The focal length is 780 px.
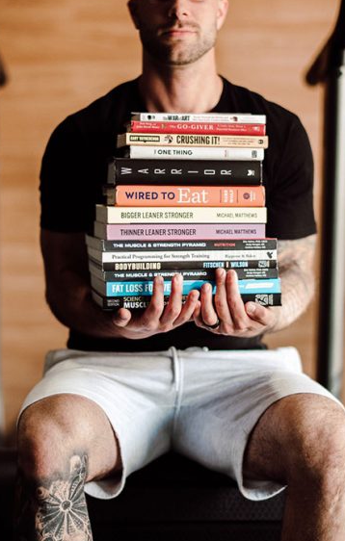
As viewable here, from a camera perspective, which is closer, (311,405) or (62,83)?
(311,405)

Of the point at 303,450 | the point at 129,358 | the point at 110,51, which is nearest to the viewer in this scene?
the point at 303,450

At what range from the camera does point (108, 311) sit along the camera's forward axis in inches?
56.0

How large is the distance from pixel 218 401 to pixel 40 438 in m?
0.38

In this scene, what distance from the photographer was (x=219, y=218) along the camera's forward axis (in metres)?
1.47

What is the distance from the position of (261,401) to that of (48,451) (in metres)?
0.40

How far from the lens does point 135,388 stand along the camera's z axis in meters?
1.53

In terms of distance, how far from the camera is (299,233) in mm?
1700

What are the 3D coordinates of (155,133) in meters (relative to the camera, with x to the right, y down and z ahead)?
(-0.03, -0.25, 1.45)

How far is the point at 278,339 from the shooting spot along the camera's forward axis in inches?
91.9

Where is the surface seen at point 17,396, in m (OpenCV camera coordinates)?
(-0.47, 0.38, 2.35)

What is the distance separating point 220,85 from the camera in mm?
1695

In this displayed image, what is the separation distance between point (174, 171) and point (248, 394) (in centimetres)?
44

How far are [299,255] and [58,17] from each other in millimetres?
1114

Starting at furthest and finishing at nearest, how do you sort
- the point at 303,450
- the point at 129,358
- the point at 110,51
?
the point at 110,51
the point at 129,358
the point at 303,450

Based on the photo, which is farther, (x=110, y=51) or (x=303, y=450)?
(x=110, y=51)

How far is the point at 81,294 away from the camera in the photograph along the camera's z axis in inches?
63.5

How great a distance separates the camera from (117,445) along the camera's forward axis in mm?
1441

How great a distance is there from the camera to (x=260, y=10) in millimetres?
2315

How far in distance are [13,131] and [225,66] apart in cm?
65

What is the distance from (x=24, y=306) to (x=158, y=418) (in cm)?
87

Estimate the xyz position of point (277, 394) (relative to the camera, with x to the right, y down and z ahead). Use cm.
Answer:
(19, 22, 142)

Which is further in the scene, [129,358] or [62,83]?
[62,83]
